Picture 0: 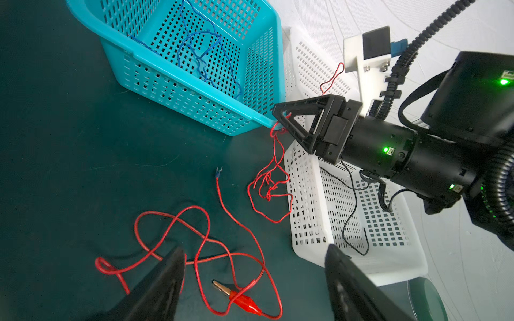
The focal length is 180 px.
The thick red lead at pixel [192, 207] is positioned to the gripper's left.
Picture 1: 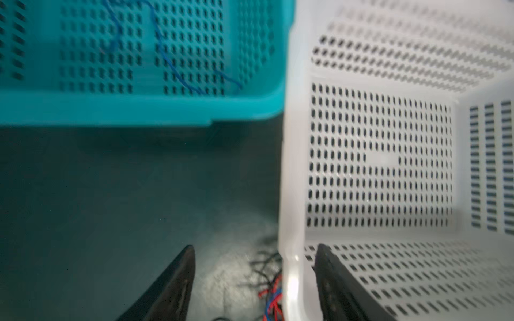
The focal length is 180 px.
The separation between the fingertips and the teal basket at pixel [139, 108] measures 100 millimetres.
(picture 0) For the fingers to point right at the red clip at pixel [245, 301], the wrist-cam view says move down.
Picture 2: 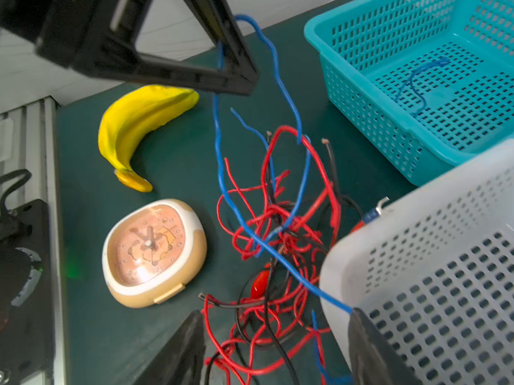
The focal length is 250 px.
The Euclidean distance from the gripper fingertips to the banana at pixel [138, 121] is 354 millimetres.
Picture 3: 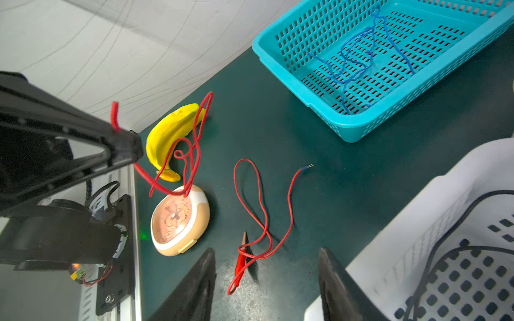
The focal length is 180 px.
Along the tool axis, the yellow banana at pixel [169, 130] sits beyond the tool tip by 321 millimetres.
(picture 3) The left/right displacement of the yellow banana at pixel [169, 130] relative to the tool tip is 210 millimetres left.
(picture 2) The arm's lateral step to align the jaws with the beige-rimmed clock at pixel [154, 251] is 126 millimetres left.
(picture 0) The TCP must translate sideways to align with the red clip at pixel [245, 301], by 9 millimetres left.
